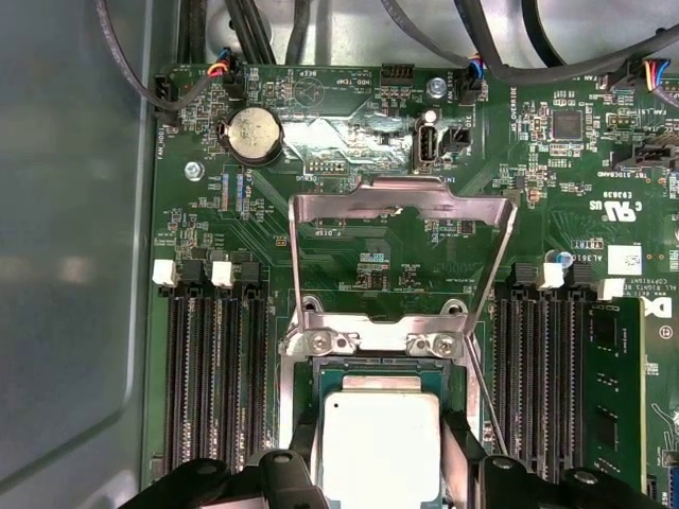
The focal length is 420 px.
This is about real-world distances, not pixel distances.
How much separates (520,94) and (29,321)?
7.13 inches

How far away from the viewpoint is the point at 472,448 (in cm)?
11.7

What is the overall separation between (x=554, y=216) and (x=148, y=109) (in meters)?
0.163

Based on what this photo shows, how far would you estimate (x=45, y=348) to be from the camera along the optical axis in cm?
10.9

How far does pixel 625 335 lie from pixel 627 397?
0.064ft

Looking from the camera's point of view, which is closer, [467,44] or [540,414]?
[540,414]

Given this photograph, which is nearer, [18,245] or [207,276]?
[18,245]

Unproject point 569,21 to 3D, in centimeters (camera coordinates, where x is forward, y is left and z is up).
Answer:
(17.9, -10.0, 10.4)

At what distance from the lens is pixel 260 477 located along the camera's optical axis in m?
0.098

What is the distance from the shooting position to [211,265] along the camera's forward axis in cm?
15.9

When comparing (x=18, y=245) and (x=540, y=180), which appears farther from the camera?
(x=540, y=180)

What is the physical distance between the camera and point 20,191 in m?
0.098

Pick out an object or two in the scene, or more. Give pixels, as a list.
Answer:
- cpu cover (402,200)

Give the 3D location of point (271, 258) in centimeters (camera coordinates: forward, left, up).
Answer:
(16.3, 2.6, 0.2)

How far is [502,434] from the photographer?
6.18 inches

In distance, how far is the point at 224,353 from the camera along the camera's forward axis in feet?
0.520

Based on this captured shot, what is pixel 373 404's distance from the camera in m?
0.149

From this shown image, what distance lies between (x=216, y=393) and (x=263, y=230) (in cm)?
6.5
